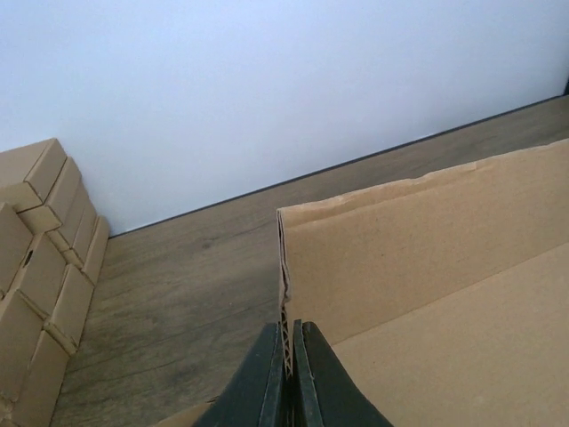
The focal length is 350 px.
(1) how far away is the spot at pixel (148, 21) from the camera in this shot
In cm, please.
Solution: 44.0 centimeters
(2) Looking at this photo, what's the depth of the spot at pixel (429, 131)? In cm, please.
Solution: 66.0 centimeters
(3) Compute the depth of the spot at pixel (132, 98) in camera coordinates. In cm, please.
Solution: 48.3 centimeters
